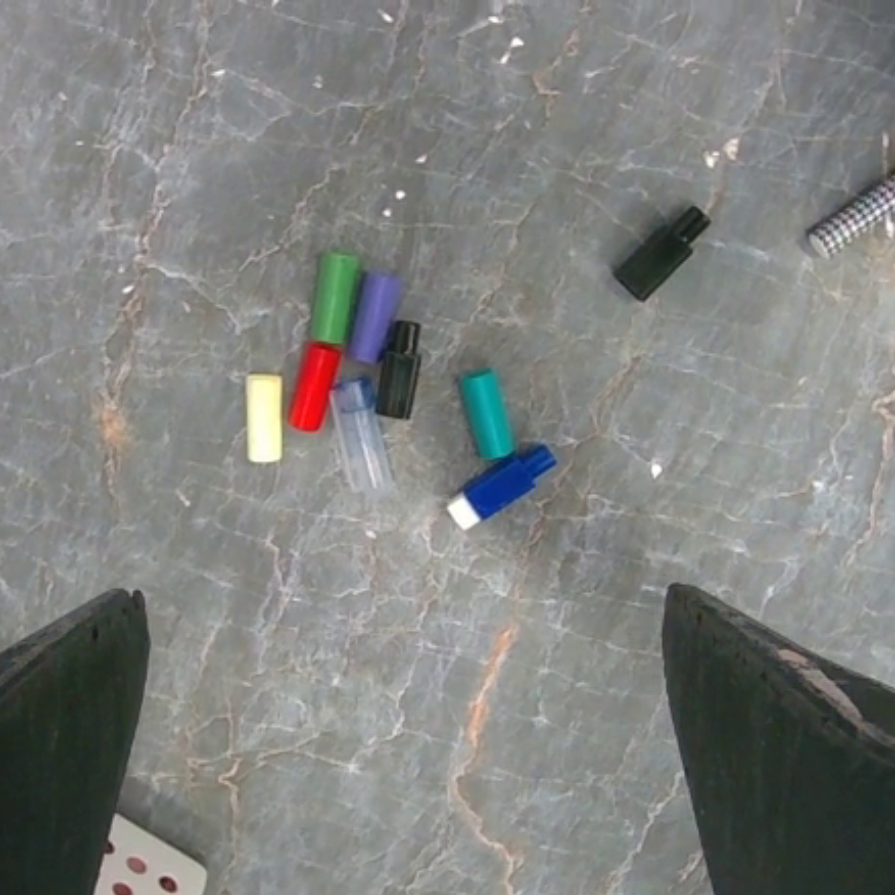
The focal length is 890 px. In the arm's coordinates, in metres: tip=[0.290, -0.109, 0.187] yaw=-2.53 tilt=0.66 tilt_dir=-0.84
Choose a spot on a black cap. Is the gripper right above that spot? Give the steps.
Black cap: at (667, 250)
Spot straight below the gripper: (451, 431)
Offset right in the image ~ 0.072 m
Offset up in the image ~ 0.063 m
Image right, in the arm's axes = (cos(yaw), sin(yaw)) = (cos(-2.53), sin(-2.53)) = (-0.819, -0.574)
Image up, in the arm's axes = (-sin(yaw), cos(yaw)) = (0.574, -0.819)
Move = offset right * image right + offset up * image up = 0.072 * (-0.819, -0.574) + 0.063 * (0.574, -0.819) = (-0.023, -0.093) m
New position = tip + move = (0.290, -0.109) + (-0.023, -0.093) = (0.267, -0.202) m
Distance to move = sqrt((-0.023)**2 + (-0.093)**2) = 0.096 m
Lined up (within 0.02 m)? 0.096 >= 0.02, so no
